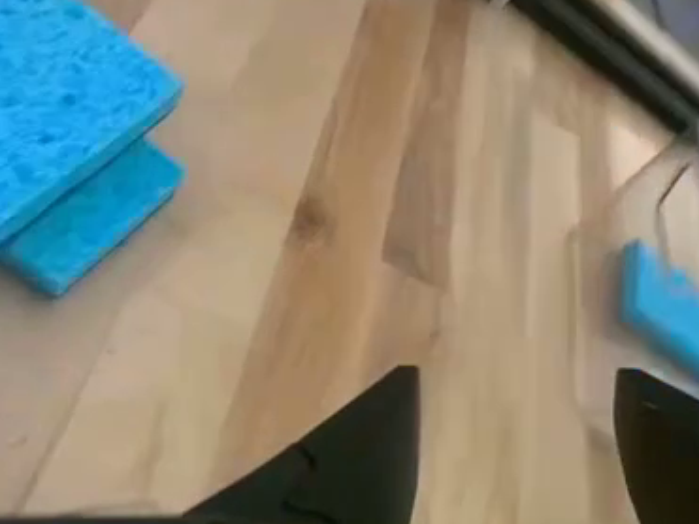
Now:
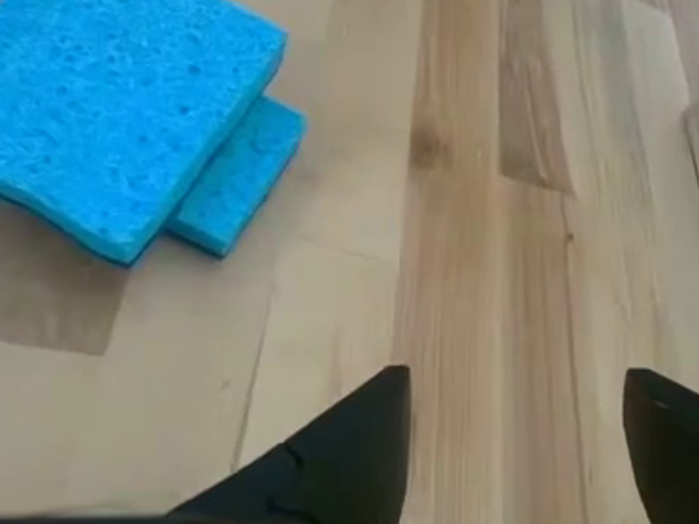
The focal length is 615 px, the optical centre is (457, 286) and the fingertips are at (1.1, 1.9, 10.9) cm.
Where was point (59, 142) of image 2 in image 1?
out of view
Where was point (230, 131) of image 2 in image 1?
[96, 169]
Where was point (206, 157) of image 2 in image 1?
[59, 192]
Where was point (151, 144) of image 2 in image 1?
out of view
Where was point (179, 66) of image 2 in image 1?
[53, 93]
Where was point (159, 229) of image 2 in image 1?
out of view
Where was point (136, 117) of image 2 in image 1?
out of view
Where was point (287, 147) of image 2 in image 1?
[157, 196]
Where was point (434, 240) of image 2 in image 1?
[297, 313]
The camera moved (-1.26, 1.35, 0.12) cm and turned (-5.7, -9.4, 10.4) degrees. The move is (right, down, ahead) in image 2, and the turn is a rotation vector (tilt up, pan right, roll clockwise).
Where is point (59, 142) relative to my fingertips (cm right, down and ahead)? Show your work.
In image 1: out of view, so can't triangulate
Depth: about 17.1 cm
Right of the camera: about -11.2 cm
Down from the camera: about -4.1 cm
Offset = (right, down, depth) - fingertips = (-11.2, -4.1, 17.1) - (1.1, 1.9, 10.9) = (-12.3, -6.0, 6.2) cm
Would the fingertips close on that exact spot? no
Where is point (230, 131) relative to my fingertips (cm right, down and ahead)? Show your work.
In image 1: (96, 169)
Lens distortion: small
Without the rotation = (96, 169) rotated by (5.7, 9.4, -10.4) degrees = (196, 171)
Parallax in y = 171 - 131 = 40 px
Pixels from centre = 171 - 286 = -115 px
Depth = (focal length * move down - pixels from centre * move ahead) / parallax = (615 * 1.35 - (-115) * 0.12) / 40 = (830.25 - (-13.8)) / 40 = 844.05 / 40 = 21.1 cm
Right of the camera = (x - centre x) * depth / focal length = (230 - 457) * 21.1 / 615 = -7.8 cm
Down from the camera = (y - centre y) * depth / focal length = (131 - 286) * 21.1 / 615 = -5.3 cm
Offset = (right, down, depth) - fingertips = (-7.8, -5.3, 21.1) - (1.1, 1.9, 10.9) = (-8.9, -7.2, 10.2) cm
Would the fingertips close on that exact spot? no
